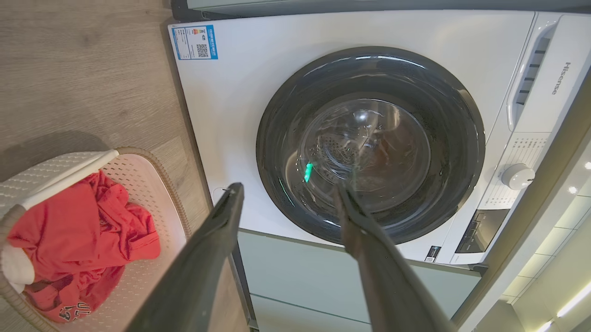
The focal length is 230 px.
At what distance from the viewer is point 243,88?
517 millimetres

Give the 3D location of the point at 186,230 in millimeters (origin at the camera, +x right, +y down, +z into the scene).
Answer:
(-218, 145, 454)

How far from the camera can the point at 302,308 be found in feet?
3.184

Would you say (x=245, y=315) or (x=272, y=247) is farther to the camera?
(x=245, y=315)

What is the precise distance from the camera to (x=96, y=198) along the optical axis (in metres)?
0.371

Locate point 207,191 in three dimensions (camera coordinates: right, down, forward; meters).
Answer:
(-0.294, 0.109, 0.762)

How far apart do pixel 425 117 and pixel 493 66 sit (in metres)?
0.130

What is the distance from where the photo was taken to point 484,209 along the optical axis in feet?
1.639

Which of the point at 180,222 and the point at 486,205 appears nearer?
the point at 180,222

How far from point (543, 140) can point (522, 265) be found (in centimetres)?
35.4

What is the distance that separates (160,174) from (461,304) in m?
0.944

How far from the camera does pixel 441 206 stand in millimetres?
499

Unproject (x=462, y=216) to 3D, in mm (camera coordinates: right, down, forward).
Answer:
(395, 136, 523)

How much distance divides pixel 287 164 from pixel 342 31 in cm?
30.7

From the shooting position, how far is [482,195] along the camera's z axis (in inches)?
19.07

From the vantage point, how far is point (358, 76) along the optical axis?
0.421m

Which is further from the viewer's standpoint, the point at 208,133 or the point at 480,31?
the point at 208,133

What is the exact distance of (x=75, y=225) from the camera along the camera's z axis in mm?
331

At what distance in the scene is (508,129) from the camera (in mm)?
407

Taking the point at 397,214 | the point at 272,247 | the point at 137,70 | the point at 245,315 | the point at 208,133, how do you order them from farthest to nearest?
1. the point at 245,315
2. the point at 272,247
3. the point at 208,133
4. the point at 397,214
5. the point at 137,70

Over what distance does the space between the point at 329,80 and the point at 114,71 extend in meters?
0.420

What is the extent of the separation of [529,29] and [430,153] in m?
0.253

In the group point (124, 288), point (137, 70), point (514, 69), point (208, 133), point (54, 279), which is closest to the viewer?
point (54, 279)
